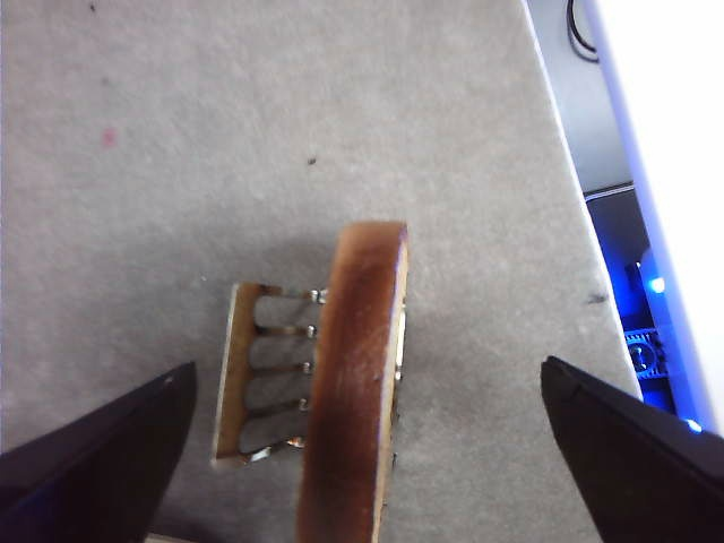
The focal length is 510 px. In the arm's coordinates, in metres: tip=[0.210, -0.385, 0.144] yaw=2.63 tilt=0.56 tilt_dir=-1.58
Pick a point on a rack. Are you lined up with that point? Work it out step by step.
Rack: pixel (243, 373)
Going straight down, the gripper lands at: (447, 356)
Offset right in the image: about -0.083 m
Offset up in the image: about -0.005 m
Image right, in the arm's axes = (cos(yaw), sin(yaw)) = (cos(2.63), sin(2.63)) = (-0.872, 0.490)
Image up, in the arm's axes = (-sin(yaw), cos(yaw)) = (-0.490, -0.872)
Move = offset right * image right + offset up * image up = -0.083 * (-0.872, 0.490) + (-0.005) * (-0.490, -0.872) = (0.075, -0.036) m
New position = tip + move = (0.210, -0.385) + (0.075, -0.036) = (0.285, -0.421) m
Length of the move = sqrt(0.075^2 + (-0.036)^2) = 0.083 m
Lined up (within 0.02 m)? 0.083 >= 0.02, so no
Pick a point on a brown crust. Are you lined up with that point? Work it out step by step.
Brown crust: pixel (362, 283)
Going straight down, the gripper lands at: (447, 356)
Offset right in the image: about -0.001 m
Offset up in the image: about 0.024 m
Image right, in the arm's axes = (cos(yaw), sin(yaw)) = (cos(2.63), sin(2.63)) = (-0.872, 0.490)
Image up, in the arm's axes = (-sin(yaw), cos(yaw)) = (-0.490, -0.872)
Move = offset right * image right + offset up * image up = -0.001 * (-0.872, 0.490) + 0.024 * (-0.490, -0.872) = (-0.011, -0.021) m
New position = tip + move = (0.210, -0.385) + (-0.011, -0.021) = (0.199, -0.406) m
Length of the move = sqrt((-0.011)^2 + (-0.021)^2) = 0.024 m
Lined up (within 0.02 m)? 0.024 >= 0.02, so no
